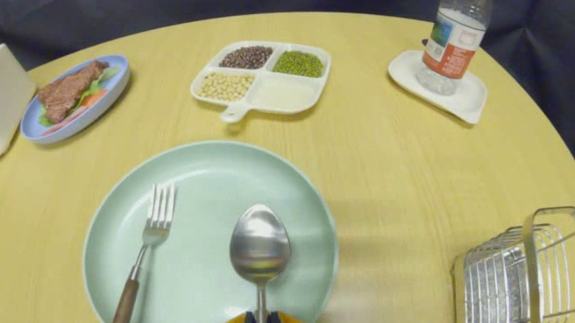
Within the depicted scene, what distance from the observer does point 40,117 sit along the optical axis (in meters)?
0.31

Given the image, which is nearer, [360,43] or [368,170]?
[368,170]

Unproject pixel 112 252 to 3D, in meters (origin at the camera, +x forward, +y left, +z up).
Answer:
(0.199, 0.150, -0.086)

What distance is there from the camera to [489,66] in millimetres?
421

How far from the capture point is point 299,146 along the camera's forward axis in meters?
0.29

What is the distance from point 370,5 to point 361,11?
3.5cm

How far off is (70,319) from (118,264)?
0.291 feet

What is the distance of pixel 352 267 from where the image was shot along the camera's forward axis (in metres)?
0.21

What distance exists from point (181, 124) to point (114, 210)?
0.468ft

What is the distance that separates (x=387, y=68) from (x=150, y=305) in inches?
17.37

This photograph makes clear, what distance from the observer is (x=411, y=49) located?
0.43 metres

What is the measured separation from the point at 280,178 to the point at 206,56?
302 millimetres

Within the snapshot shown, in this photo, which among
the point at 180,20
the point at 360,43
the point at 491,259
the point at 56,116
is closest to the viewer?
the point at 491,259

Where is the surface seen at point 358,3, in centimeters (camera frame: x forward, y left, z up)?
(63.4, -19.3, 49.7)

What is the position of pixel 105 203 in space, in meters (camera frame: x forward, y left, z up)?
(0.209, 0.158, -0.038)

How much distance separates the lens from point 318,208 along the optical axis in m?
0.22

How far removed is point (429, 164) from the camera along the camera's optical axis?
0.895ft

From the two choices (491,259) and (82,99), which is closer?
(491,259)

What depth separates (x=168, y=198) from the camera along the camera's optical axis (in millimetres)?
239

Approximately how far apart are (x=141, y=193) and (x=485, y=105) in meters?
0.46

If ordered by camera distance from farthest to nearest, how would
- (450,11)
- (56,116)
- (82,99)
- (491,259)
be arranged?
(82,99)
(56,116)
(450,11)
(491,259)

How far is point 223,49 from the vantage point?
0.40m

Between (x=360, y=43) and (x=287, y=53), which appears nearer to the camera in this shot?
(x=287, y=53)
